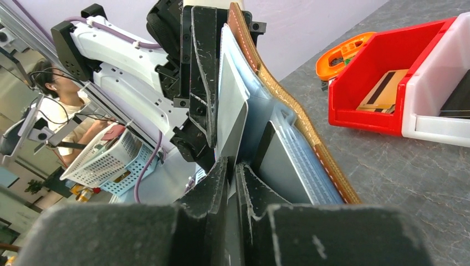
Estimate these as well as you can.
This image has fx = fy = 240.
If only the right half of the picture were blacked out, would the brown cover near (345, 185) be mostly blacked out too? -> yes
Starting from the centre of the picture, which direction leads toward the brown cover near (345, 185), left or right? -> right
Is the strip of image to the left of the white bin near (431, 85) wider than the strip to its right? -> yes
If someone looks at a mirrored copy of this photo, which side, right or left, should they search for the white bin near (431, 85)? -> left
